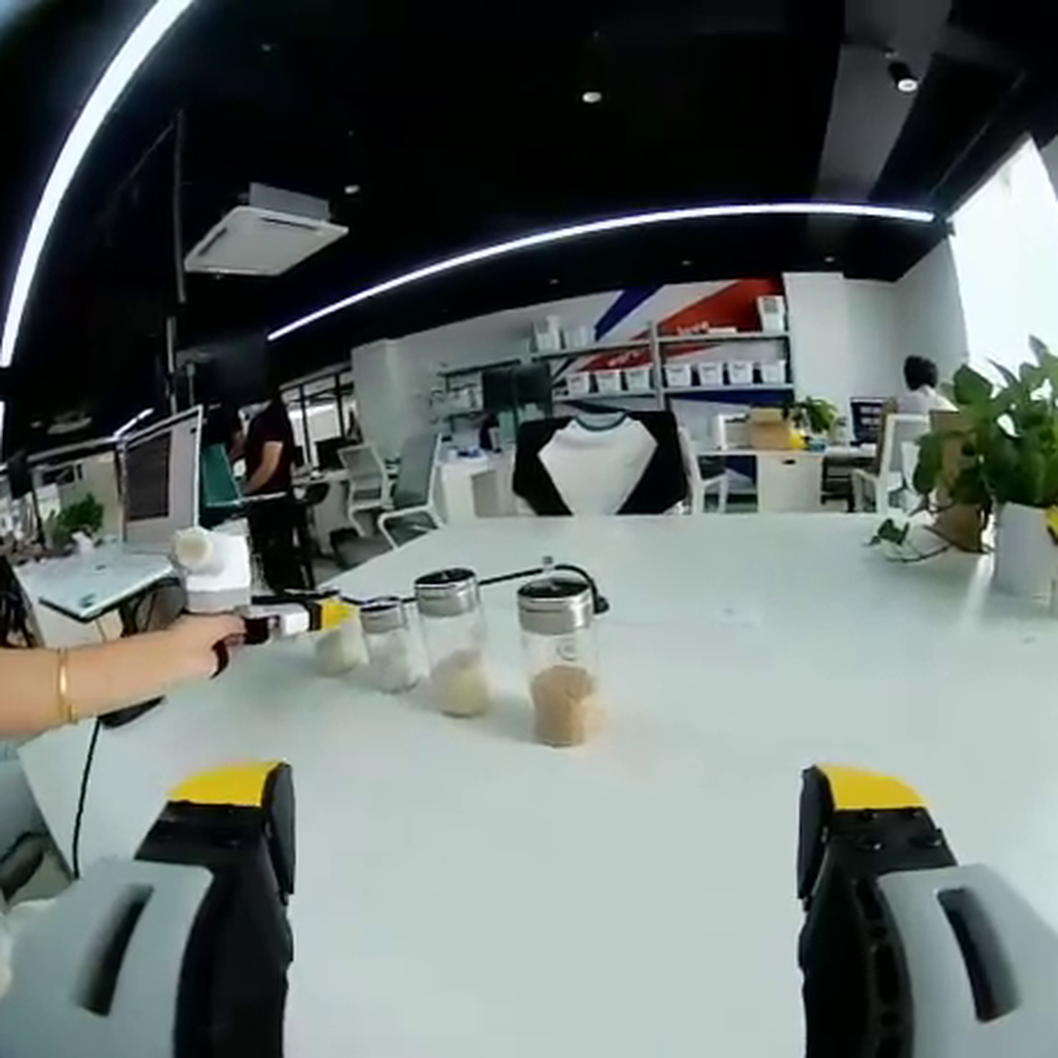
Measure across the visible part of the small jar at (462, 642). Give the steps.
Actual span ≈ 4.9 cm
Edges: (426, 648), (483, 639)
Apparent span = √((483 − 426)² + (648 − 639)²) = 58 px
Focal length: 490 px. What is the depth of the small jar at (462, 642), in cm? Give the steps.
Distance = focal length × actual span ÷ apparent span = 490 × 4.9 ÷ 58 = 41.4 cm
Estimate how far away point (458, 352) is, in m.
5.40
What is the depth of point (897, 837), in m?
0.06
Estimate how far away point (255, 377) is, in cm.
169.0
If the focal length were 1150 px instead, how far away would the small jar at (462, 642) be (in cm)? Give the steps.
Distance = focal length × actual span ÷ apparent span = 1150 × 4.9 ÷ 58 = 97.2 cm
